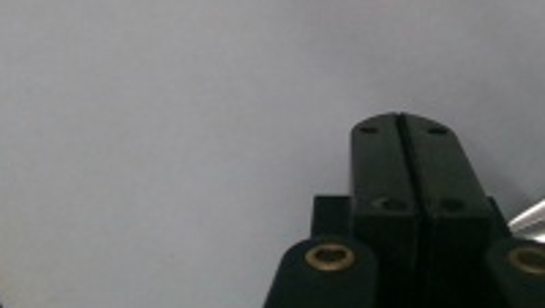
pixel (352, 44) compared to pixel (366, 238), nearer: pixel (366, 238)
pixel (121, 265) depth (inches): 5
pixel (271, 154) distance from lens (inches): 5
pixel (23, 238) depth (inches): 5
pixel (208, 273) depth (from camera) (inches): 5
pixel (9, 102) observed depth (inches): 5
